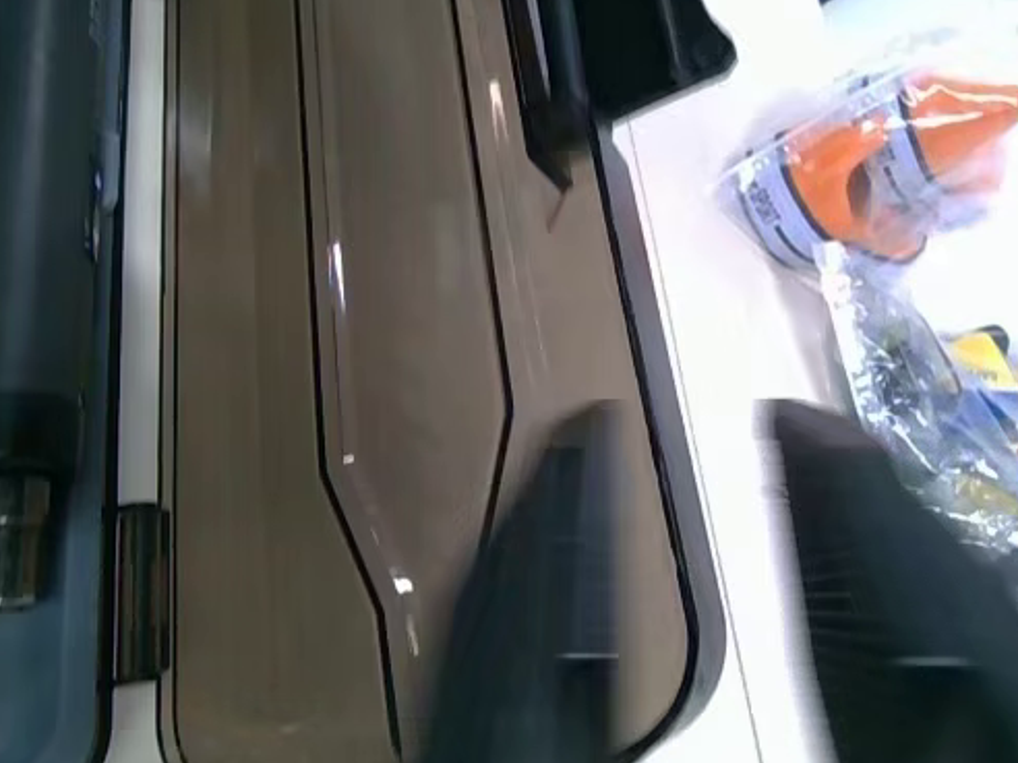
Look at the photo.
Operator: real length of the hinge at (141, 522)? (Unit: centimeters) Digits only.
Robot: 3
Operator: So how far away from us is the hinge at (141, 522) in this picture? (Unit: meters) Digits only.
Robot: 0.13
